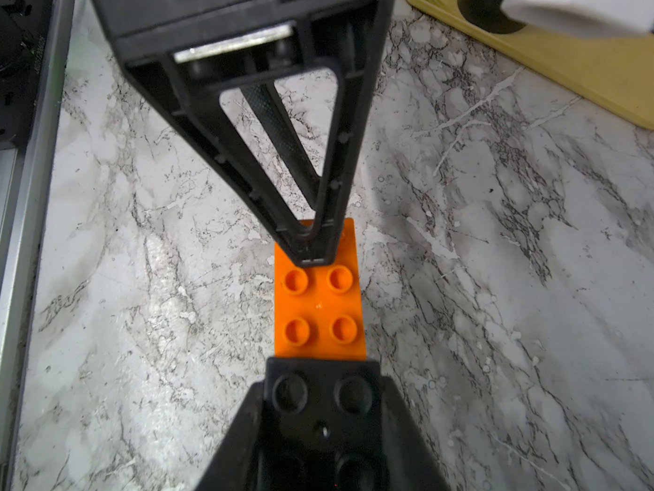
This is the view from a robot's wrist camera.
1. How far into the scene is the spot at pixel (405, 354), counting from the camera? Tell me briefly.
9.1 in, roughly.
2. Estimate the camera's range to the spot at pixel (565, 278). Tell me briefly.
Around 10.0 in.
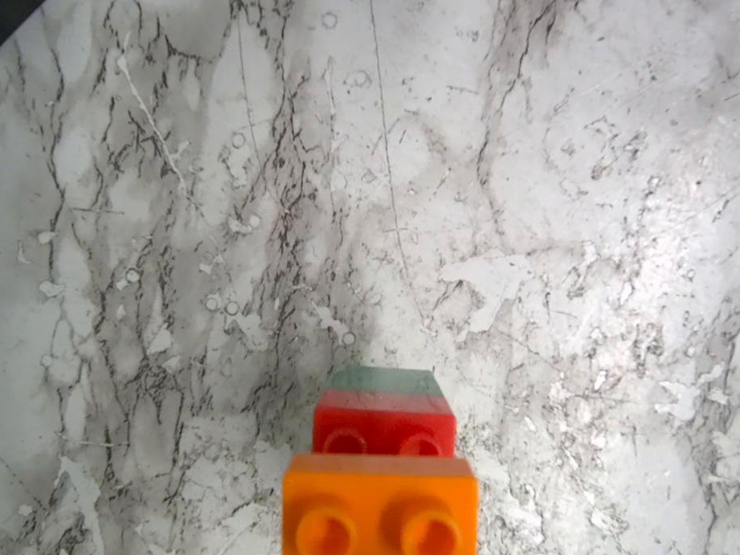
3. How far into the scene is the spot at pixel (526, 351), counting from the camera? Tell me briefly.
8.0 in, roughly.
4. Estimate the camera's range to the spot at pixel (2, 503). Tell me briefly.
Around 7.9 in.
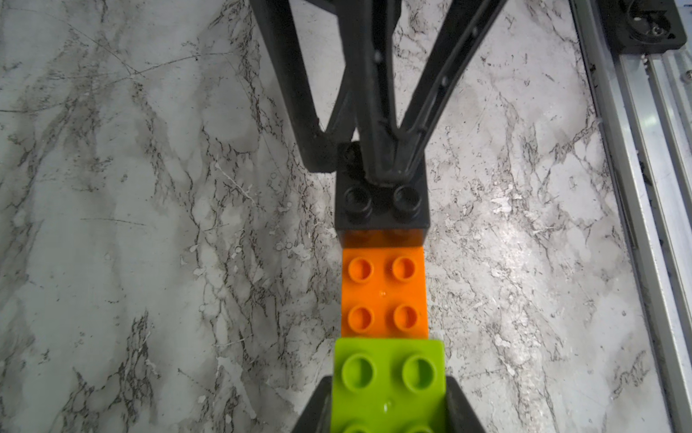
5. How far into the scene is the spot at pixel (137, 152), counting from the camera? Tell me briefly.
10.7 in, roughly.
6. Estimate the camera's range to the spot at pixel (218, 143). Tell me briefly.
Around 10.5 in.
